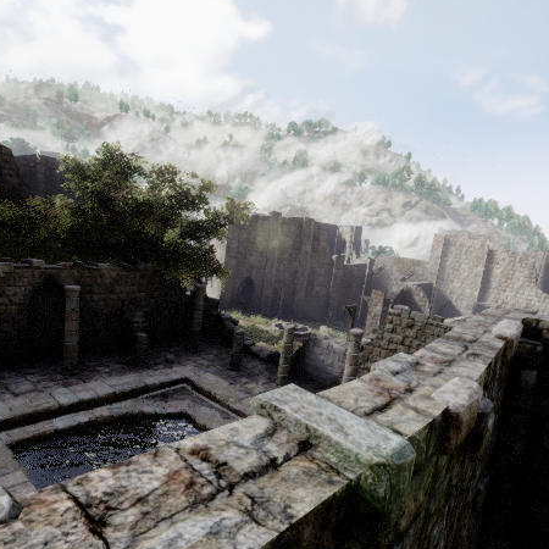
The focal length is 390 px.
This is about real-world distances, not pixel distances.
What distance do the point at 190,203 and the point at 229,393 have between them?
13889mm

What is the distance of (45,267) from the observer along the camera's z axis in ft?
62.4

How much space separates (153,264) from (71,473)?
44.5ft

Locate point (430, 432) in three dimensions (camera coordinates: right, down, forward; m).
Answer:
(0.95, 0.97, 2.29)

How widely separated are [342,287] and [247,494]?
5030 centimetres

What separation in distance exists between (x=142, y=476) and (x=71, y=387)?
662 inches

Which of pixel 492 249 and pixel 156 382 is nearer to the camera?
pixel 156 382

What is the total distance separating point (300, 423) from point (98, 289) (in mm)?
21324

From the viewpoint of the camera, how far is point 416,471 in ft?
7.36

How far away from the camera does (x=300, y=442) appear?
1.76 metres

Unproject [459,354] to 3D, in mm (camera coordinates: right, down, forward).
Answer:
(1839, 798, 3750)

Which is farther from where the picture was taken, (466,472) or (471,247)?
(471,247)

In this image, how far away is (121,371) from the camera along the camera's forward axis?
62.4ft

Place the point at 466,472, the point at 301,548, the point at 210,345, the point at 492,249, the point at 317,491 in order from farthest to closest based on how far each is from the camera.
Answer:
1. the point at 492,249
2. the point at 210,345
3. the point at 466,472
4. the point at 317,491
5. the point at 301,548

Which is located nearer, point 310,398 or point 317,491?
point 317,491

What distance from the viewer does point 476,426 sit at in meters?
3.29

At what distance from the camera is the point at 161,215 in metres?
21.8

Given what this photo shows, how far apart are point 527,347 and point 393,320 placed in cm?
1226

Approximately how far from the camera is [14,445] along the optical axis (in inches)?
506

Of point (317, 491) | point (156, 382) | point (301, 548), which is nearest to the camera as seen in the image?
point (301, 548)

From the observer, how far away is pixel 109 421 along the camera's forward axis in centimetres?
1485

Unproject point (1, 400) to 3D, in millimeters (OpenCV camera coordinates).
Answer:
(-10159, 4755, 15054)

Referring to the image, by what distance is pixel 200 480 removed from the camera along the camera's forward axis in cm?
139
